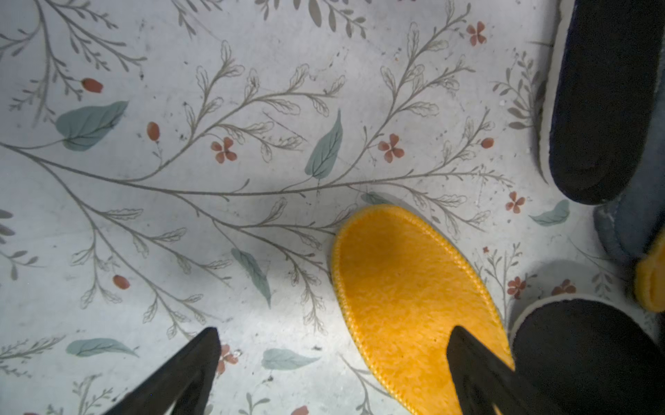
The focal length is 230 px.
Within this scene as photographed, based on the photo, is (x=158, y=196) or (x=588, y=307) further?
(x=588, y=307)

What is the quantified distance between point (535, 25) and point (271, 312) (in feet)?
0.699

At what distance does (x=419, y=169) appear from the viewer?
0.432 ft

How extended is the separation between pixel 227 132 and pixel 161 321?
9.7 cm

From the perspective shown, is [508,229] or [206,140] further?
[508,229]

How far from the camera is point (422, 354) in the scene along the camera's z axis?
13.5 cm

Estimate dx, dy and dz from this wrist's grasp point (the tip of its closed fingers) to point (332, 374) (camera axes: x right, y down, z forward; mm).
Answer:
(0, 41, 41)

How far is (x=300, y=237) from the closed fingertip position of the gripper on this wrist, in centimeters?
5.0

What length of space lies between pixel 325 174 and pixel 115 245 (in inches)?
4.28

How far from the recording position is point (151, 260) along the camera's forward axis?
11.7cm

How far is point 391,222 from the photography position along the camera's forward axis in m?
0.125

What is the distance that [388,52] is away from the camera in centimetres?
12.3

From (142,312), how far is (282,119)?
0.117 m

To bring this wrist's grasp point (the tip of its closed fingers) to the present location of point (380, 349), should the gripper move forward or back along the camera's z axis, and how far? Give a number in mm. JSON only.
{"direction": "forward", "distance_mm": 36}

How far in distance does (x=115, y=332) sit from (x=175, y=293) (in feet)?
0.113

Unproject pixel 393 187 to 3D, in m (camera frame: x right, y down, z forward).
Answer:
(0.034, -0.010, 0.131)

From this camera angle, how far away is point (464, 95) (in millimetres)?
131

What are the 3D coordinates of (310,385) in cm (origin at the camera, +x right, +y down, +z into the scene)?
(-1.3, 9.7, 13.5)

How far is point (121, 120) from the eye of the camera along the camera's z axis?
0.110 metres

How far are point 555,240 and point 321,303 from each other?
0.151 meters

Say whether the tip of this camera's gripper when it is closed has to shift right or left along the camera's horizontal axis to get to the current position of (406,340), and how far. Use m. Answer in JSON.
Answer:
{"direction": "right", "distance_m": 0.042}

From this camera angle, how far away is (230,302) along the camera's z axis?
12.4cm

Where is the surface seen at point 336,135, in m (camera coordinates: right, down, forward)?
(0.002, -0.035, 0.124)

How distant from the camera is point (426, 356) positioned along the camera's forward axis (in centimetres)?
13.6
